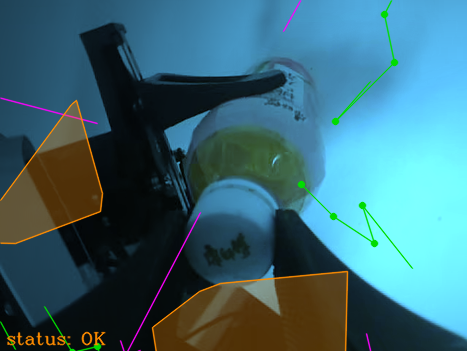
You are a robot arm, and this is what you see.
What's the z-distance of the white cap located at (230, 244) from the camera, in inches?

around 4.5 inches

